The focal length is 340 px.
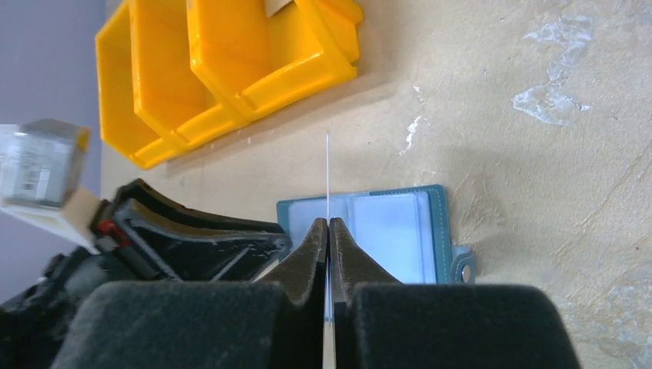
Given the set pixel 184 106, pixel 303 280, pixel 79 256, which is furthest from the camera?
pixel 184 106

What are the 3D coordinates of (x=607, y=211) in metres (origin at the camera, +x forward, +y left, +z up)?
(0.168, -0.141, -0.011)

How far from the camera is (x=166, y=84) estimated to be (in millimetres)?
366

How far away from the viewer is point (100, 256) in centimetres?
19.4

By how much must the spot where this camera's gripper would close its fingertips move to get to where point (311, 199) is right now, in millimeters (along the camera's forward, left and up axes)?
(146, 17, 7)

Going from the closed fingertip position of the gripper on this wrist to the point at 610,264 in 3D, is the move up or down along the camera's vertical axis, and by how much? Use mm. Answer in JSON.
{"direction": "down", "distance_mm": 22}

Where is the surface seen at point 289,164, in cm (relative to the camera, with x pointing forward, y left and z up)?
(31.6, 4.0, 2.4)

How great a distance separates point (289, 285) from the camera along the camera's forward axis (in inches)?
2.94

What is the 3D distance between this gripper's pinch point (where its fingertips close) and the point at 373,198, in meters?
0.111

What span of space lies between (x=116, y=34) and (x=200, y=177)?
0.213m

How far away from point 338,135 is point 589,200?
0.175 metres

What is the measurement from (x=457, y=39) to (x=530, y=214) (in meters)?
0.120

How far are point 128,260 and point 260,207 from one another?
152 mm

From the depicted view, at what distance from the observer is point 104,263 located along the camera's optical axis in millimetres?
196

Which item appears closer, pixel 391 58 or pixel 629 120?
pixel 629 120

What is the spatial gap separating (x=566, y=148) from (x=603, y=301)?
0.267 ft

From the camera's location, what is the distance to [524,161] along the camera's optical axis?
0.192 metres

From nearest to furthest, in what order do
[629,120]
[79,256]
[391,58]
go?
[629,120] < [79,256] < [391,58]

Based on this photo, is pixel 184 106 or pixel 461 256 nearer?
pixel 461 256

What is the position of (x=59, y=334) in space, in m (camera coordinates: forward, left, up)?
(0.199, 0.165, -0.087)

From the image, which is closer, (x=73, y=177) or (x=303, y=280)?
(x=303, y=280)

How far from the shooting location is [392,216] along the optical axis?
244 mm

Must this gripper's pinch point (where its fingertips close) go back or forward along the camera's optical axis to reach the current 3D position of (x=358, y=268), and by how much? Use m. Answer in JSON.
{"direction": "back", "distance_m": 0.063}

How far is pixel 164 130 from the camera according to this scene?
36.0 cm

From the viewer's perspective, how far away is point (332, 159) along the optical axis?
0.283 meters

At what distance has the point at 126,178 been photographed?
57.5 centimetres

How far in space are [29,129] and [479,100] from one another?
248mm
